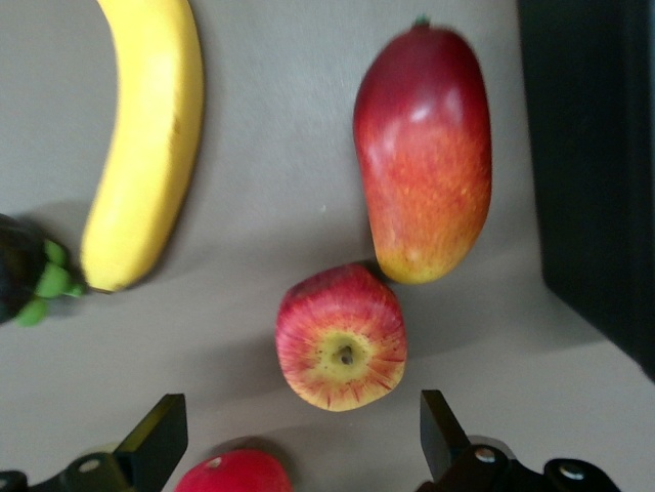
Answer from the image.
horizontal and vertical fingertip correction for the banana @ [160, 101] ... 69 mm left, then 129 mm up
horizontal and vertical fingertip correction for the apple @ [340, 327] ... 15 mm right, then 25 mm up
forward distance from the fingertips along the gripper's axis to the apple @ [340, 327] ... 20 mm
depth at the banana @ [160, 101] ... 184 mm
